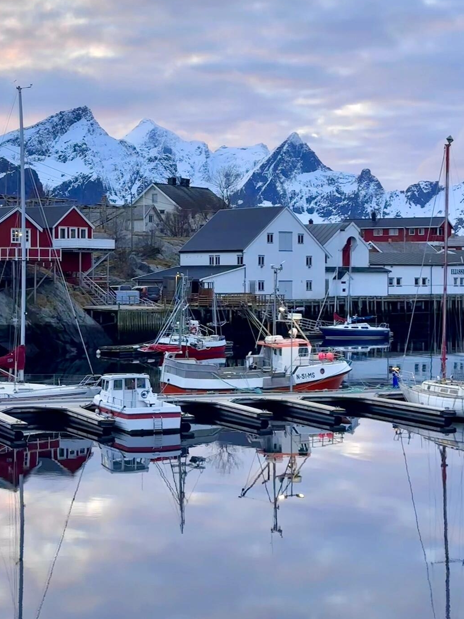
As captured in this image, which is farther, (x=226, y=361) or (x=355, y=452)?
(x=226, y=361)

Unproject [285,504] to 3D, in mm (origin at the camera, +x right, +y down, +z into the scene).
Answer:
(1499, 5470, 27491)

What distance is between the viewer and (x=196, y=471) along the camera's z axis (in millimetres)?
31018

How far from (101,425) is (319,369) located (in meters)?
13.2

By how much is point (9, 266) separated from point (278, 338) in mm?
30241

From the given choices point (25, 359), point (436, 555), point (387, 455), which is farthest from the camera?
point (25, 359)

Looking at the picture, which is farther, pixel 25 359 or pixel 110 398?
pixel 25 359

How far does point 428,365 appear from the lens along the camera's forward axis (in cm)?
6204

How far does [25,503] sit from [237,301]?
1988 inches

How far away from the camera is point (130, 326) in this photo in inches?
2694

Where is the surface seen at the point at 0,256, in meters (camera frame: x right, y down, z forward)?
(-16.52, -3.75, 68.53)

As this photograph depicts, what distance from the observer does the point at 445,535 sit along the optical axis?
25174mm

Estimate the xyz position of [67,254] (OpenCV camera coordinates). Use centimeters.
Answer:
(-1300, -434, 7618)

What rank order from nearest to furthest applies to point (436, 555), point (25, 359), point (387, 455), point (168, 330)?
point (436, 555), point (387, 455), point (25, 359), point (168, 330)

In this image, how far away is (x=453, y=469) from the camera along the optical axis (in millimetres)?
31752

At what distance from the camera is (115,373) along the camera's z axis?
54.8 m

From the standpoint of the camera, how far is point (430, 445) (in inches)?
1387

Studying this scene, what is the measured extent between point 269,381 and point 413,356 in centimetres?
2627

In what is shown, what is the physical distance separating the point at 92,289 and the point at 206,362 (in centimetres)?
2511

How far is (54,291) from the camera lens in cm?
6942

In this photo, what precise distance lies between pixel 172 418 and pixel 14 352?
10182 mm

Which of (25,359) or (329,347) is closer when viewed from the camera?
(25,359)

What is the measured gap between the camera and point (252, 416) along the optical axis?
37.0 m
